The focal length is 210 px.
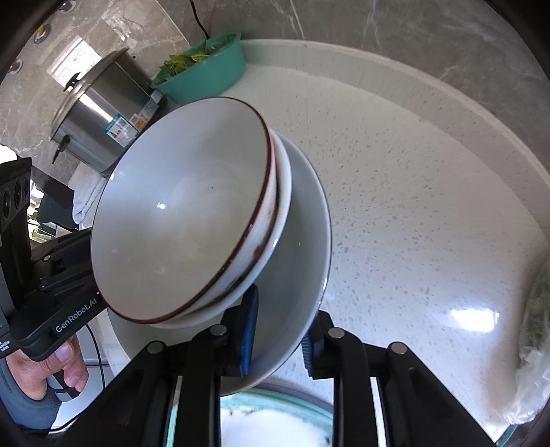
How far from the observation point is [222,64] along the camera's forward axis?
0.856ft

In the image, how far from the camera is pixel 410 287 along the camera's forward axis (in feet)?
0.453

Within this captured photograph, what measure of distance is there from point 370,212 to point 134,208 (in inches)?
7.24

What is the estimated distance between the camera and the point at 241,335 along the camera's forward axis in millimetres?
79

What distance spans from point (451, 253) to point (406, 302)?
60 millimetres

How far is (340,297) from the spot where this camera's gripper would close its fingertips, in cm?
5.8

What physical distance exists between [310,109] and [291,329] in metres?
0.245

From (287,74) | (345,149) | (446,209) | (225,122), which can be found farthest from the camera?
(287,74)

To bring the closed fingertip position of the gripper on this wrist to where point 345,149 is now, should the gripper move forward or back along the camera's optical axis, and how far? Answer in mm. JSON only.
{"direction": "forward", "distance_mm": 62}

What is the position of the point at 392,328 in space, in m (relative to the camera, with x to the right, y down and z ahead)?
(0.091, 0.070, 0.133)

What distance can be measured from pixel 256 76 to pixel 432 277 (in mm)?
393

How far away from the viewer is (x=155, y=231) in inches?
5.20

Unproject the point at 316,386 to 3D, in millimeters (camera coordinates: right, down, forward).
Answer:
(34, 120, 137)

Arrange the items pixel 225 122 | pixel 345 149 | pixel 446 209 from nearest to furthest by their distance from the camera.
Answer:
pixel 225 122, pixel 446 209, pixel 345 149

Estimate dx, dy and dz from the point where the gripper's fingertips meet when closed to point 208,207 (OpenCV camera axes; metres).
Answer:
(-0.045, -0.057, 0.007)

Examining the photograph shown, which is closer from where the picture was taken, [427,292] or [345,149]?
[427,292]

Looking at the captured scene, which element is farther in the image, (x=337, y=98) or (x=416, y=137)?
(x=337, y=98)

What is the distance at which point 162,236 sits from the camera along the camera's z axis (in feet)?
0.439

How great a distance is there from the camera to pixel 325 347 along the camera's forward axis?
0.245 feet

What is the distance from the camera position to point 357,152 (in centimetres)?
18.6

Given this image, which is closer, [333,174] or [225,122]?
[225,122]

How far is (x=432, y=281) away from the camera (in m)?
0.132

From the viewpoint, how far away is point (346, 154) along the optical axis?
0.621ft

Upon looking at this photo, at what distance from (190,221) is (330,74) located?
0.293 m

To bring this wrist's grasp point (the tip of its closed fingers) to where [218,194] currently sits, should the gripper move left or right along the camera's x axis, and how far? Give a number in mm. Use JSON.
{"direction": "left", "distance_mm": 37}

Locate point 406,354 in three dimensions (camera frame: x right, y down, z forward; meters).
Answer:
(0.051, 0.045, 0.061)

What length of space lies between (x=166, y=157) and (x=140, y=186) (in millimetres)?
28
